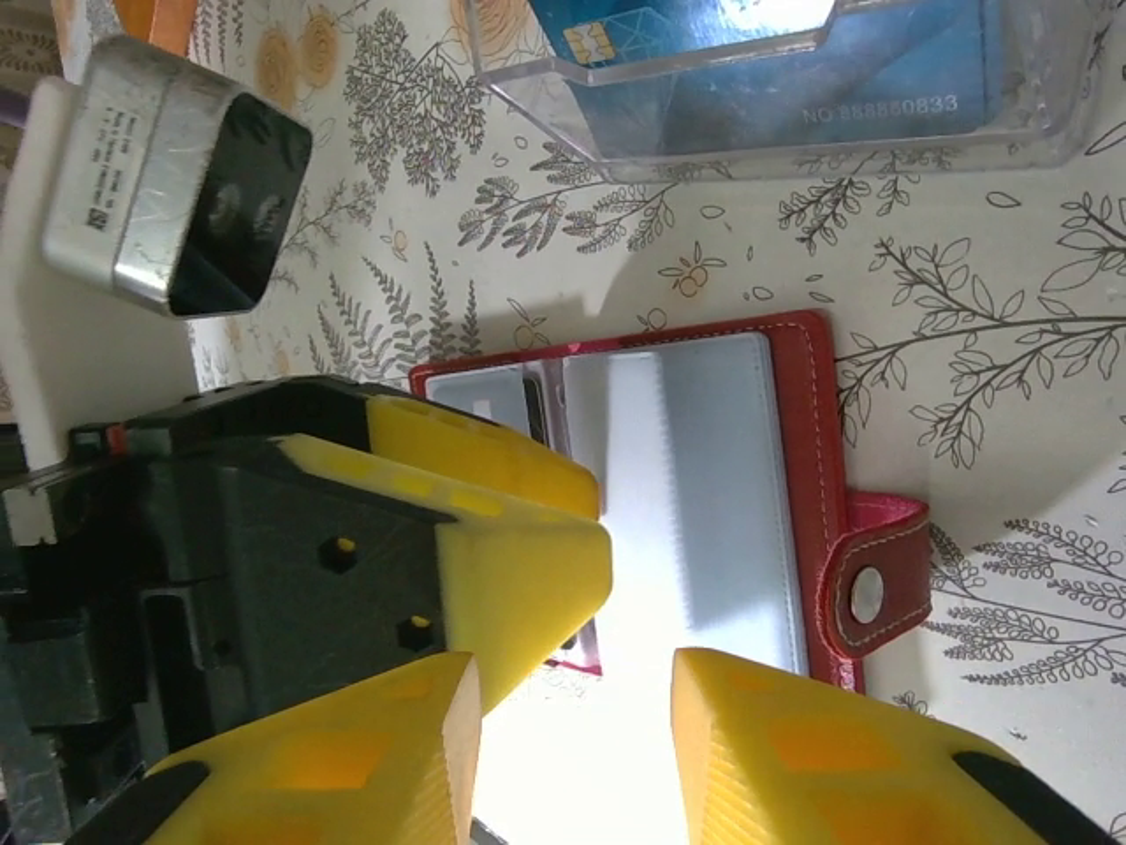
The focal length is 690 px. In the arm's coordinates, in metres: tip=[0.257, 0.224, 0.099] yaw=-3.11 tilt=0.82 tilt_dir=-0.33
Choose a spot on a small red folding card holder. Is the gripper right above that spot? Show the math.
Small red folding card holder: at (850, 541)
Going straight down, the gripper lands at: (835, 535)
Gap right in the picture ≈ 0.015 m
Gap up in the picture ≈ 0.011 m
Picture right, in the arm's axes = (cos(yaw), sin(yaw)) = (cos(-3.11), sin(-3.11)) = (-1.000, -0.032)
Picture up, in the arm's axes = (-sin(yaw), cos(yaw)) = (0.032, -1.000)
Move = gap right × picture right + gap up × picture up = 0.015 × (-1.000, -0.032) + 0.011 × (0.032, -1.000) = (-0.015, -0.011) m
Goal = tip + move = (0.257, 0.224) + (-0.015, -0.011) = (0.242, 0.213) m
Distance to move = √((-0.015)² + (-0.011)²) = 0.019 m
Lined up (within 0.02 m)? 0.019 < 0.02, so yes
